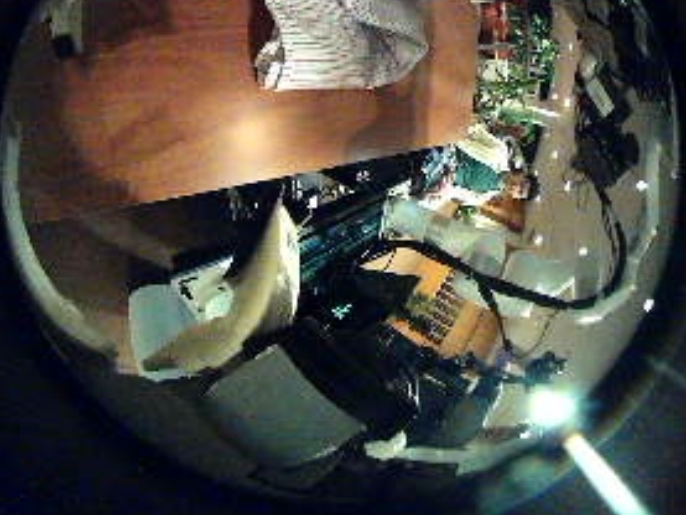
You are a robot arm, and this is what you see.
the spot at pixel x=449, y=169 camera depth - 38.2in
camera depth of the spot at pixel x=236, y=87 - 3.5in
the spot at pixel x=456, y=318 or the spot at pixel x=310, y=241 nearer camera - The spot at pixel x=310, y=241
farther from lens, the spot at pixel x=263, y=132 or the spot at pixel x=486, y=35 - The spot at pixel x=486, y=35
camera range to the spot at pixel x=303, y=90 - 4.8in
